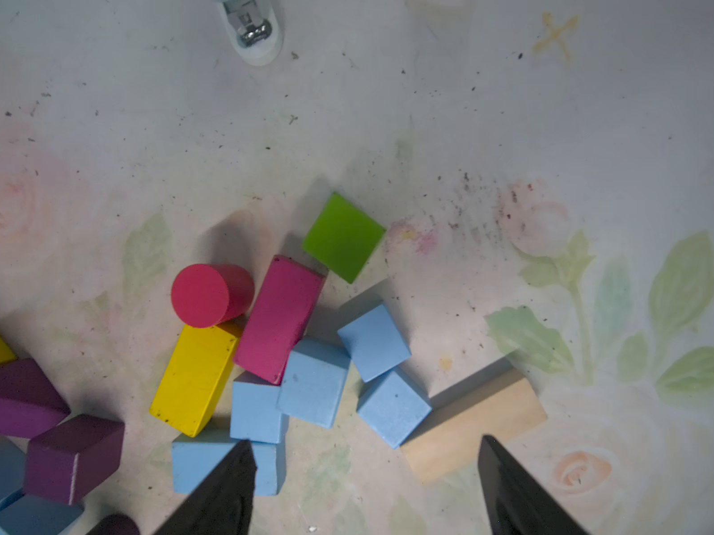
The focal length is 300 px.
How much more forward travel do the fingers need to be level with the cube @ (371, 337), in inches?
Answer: 2.6 in
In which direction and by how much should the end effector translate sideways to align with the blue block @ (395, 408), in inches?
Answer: right: 0.7 in
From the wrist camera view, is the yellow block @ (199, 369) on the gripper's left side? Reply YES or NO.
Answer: YES
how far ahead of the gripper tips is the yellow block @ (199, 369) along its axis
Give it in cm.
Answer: 6.3 cm
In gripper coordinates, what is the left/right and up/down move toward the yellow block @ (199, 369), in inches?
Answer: left: 3.5 in, then down: 1.1 in
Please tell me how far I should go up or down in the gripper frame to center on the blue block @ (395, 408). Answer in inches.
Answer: down: 1.6 in
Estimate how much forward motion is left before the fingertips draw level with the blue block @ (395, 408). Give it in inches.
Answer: 2.0 in
